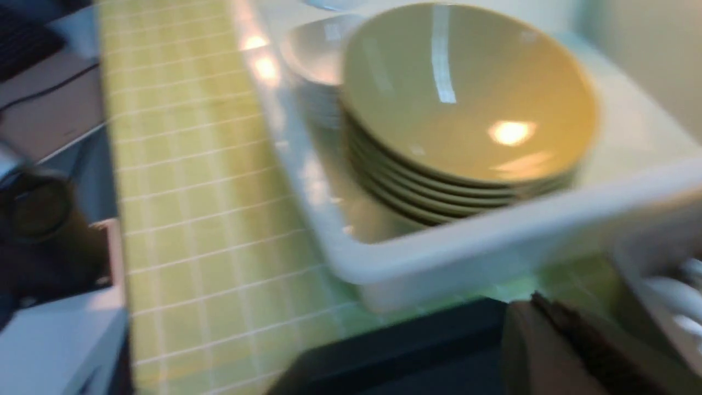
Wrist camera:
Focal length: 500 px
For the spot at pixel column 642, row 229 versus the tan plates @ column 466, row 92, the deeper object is the tan plates @ column 466, row 92.
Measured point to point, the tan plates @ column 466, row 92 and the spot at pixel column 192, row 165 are 322 mm apart.
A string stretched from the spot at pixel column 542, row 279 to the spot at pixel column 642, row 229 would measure 102 mm.
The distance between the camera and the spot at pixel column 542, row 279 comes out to 492 mm.
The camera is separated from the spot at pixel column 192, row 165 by 586 mm.
